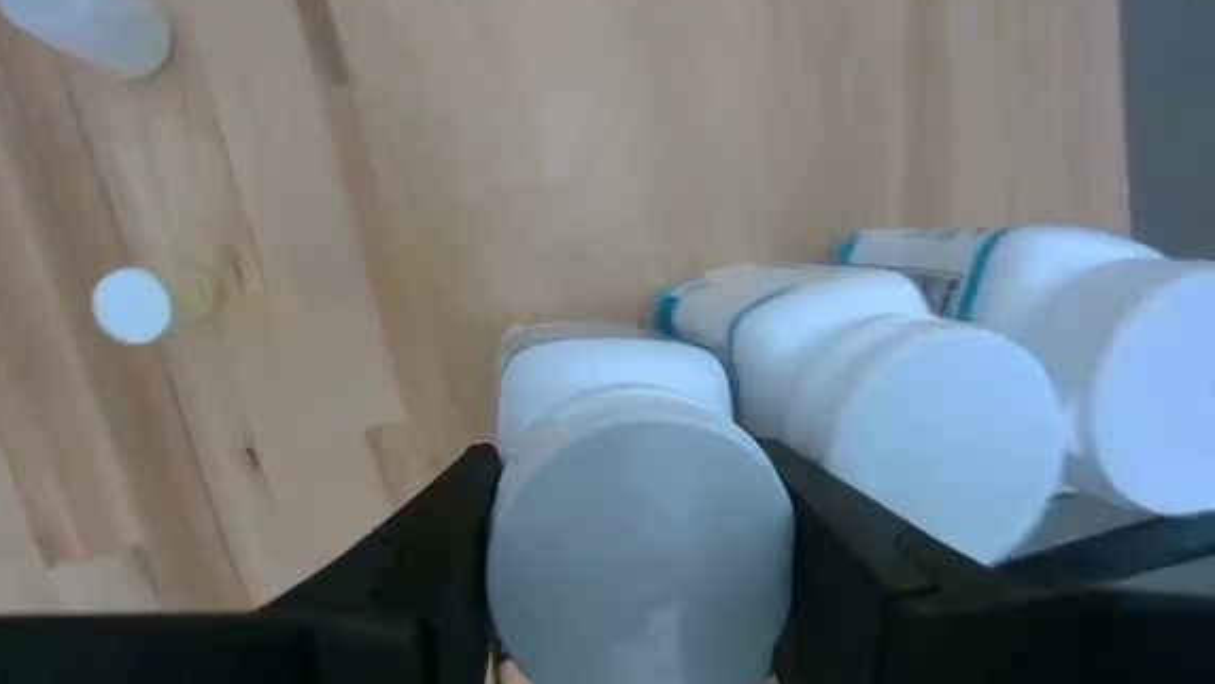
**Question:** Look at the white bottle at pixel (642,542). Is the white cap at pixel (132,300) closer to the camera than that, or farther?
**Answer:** farther

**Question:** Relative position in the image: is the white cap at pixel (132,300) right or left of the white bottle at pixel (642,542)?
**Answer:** left

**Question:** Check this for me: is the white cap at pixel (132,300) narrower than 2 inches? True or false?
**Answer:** true

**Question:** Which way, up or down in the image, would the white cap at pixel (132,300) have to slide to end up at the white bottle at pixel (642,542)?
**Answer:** down

